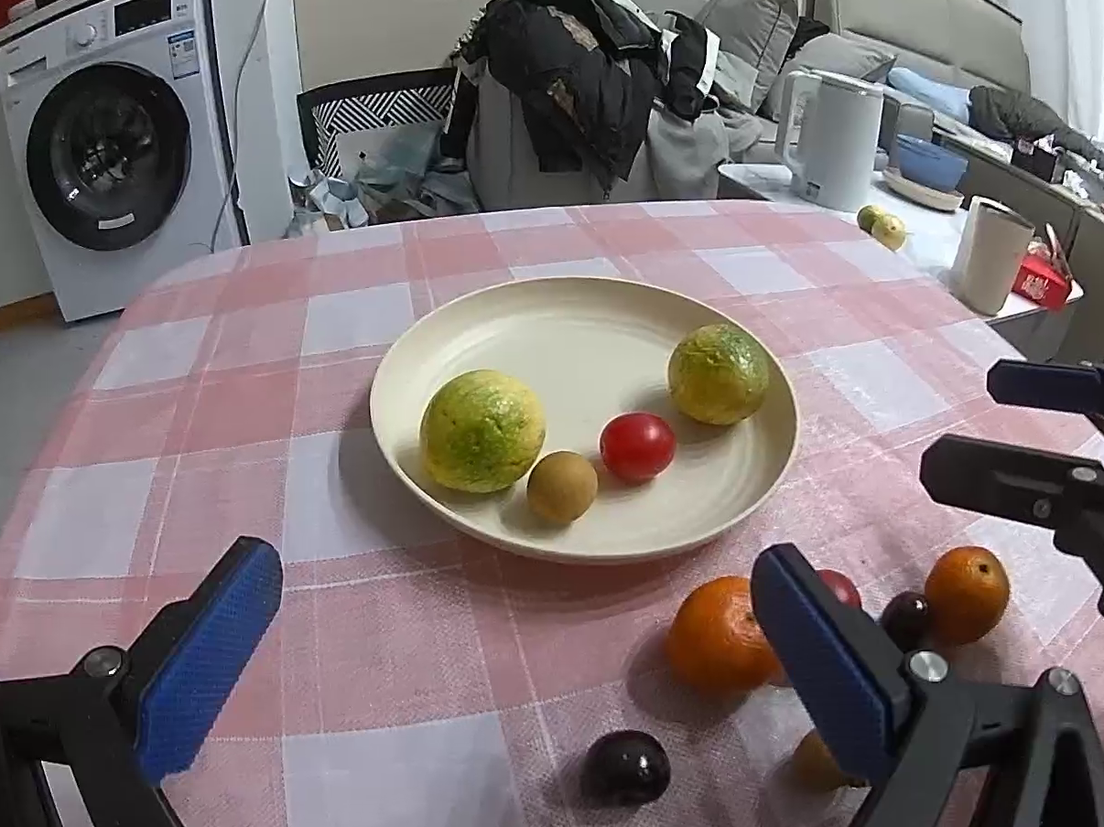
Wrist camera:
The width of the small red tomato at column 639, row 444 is 30 millimeters.
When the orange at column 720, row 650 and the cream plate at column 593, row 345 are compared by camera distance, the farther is the cream plate.
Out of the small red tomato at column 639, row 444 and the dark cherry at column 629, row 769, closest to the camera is the dark cherry.
